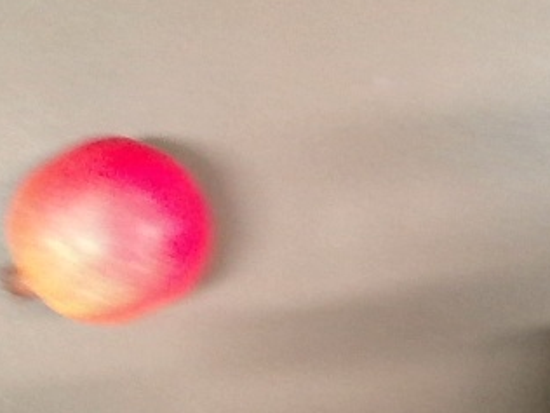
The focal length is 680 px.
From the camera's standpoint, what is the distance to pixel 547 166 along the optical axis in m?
0.321

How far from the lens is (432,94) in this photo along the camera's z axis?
0.318 metres

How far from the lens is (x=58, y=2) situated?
0.313 metres

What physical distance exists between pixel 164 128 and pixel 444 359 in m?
0.174

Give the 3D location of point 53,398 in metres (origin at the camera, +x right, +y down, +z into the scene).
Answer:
(-0.106, 0.092, 0.320)

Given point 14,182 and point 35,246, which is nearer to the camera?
point 35,246

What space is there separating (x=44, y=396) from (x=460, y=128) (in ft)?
0.773

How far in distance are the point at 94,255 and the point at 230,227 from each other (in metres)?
0.085

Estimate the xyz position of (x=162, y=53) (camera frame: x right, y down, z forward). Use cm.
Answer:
(-5.0, -6.9, 31.5)

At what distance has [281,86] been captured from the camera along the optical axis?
31.6 centimetres

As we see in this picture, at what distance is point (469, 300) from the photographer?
0.323 meters

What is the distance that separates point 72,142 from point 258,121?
86 millimetres

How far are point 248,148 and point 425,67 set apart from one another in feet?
0.298

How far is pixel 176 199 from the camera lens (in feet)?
0.861

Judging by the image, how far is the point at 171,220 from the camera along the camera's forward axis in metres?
0.257

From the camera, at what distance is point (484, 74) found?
31.9 cm

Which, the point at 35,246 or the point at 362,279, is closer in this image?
the point at 35,246

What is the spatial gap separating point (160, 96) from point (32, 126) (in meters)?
0.060

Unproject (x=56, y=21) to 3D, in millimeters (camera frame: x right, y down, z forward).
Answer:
(-97, -82, 313)

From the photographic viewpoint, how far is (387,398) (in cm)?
32.4
